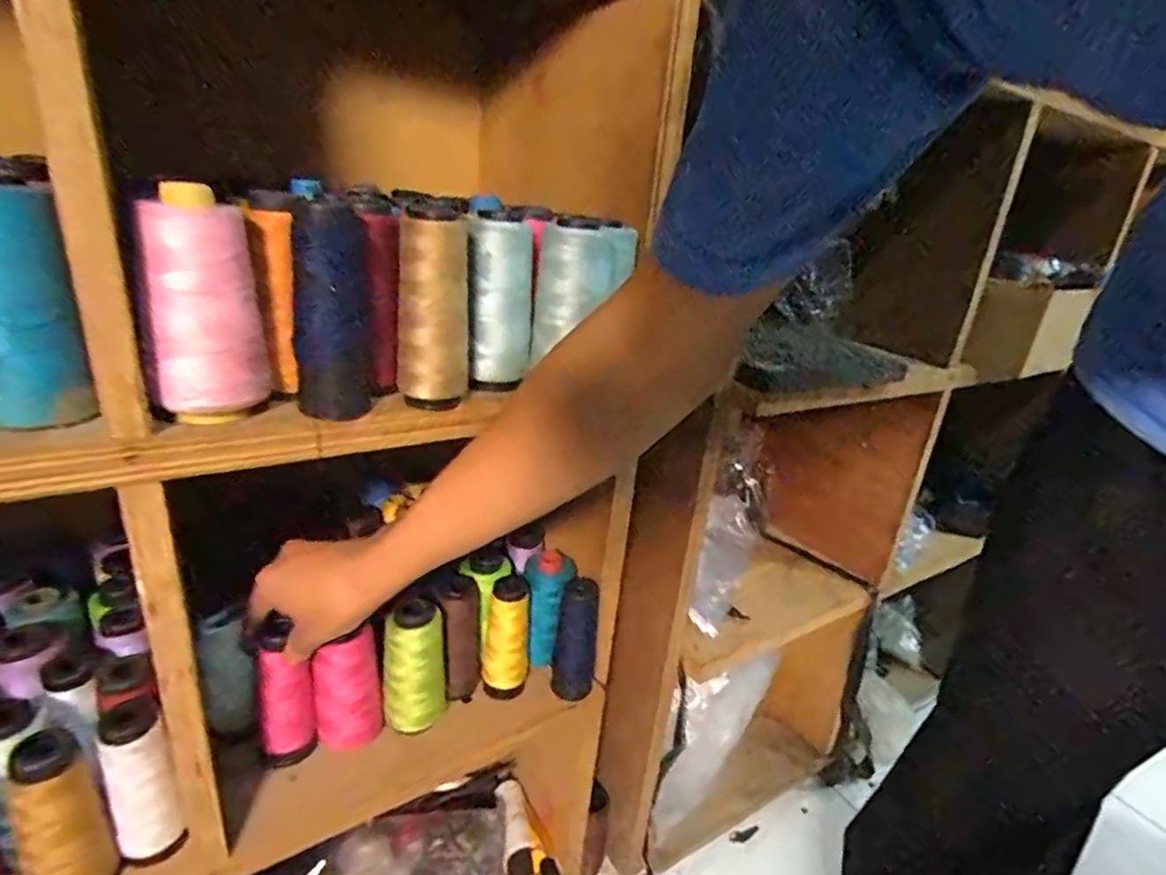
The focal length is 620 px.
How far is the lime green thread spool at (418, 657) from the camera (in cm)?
51.6
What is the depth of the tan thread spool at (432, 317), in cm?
36.9
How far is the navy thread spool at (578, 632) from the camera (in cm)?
57.4
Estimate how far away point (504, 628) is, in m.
0.55
